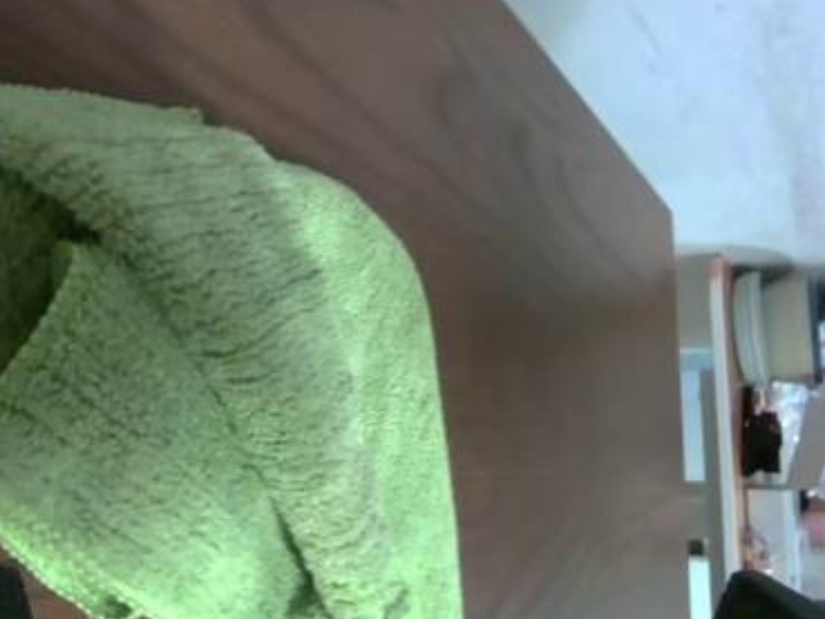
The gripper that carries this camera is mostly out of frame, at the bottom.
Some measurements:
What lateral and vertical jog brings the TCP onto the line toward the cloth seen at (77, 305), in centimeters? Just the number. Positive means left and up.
[5, 2]
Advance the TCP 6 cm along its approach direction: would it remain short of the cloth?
no
